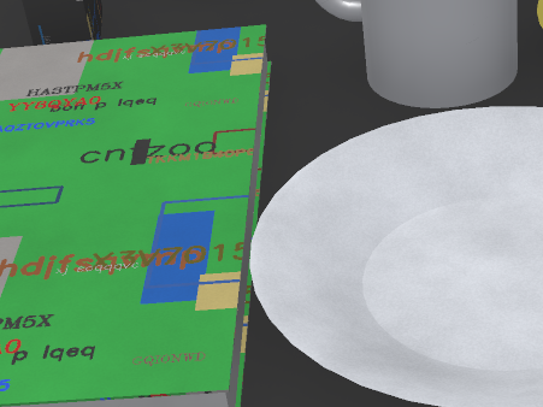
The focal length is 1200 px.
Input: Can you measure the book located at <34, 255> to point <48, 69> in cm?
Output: 14.8 centimeters
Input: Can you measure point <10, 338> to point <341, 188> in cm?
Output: 13.4 centimeters
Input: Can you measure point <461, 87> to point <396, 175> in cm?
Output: 7.7 centimeters
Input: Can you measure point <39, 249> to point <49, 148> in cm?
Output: 7.1 centimeters
